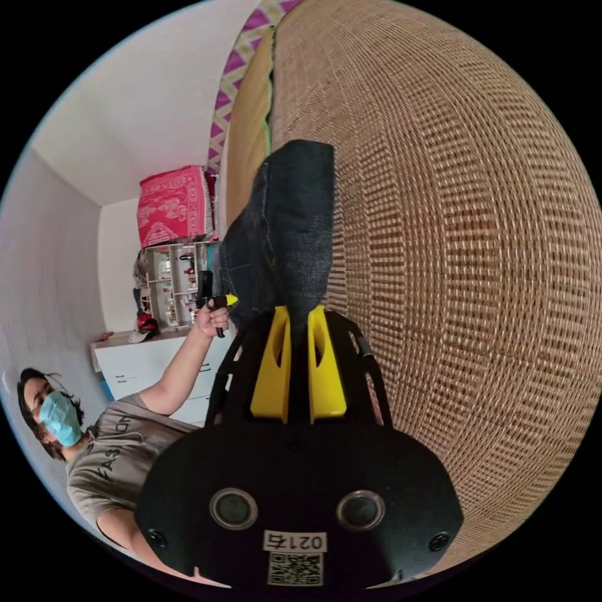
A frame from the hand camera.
1. Point [453, 326] is how far from the camera in metres? Just the number.
0.09
2. Report the depth value at point [205, 190]. Use metres. Just the number.
1.67
3. Let me know the depth of point [162, 189]. Use metres. Just the number.
1.49
4. What's the camera's distance to point [178, 196] in metres? Just the number.
1.59
5. the camera and point [170, 178] more than 0.91 metres apart?
yep
